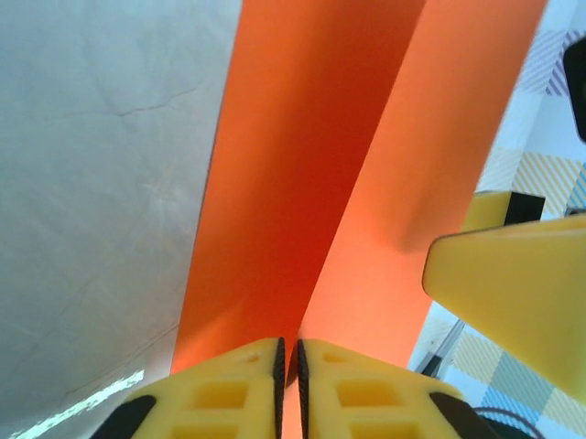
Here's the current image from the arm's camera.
Query: How far from the camera would you say pixel x=572, y=251 is in m?
Result: 0.069 m
Query: How far back from the lens is pixel x=457, y=354 in m?
Result: 0.693 m
Query: Judge whether pixel x=189, y=147 lies more than 0.03 m away from the camera. Return a boolean.
Result: true
Query: Checking: how far is pixel x=16, y=195 from my camera right now in m?
Result: 0.054 m
Query: Give me the depth of pixel x=482, y=294. [m]
Result: 0.083 m
Query: Say the depth of pixel x=83, y=308. [m]
Result: 0.069 m
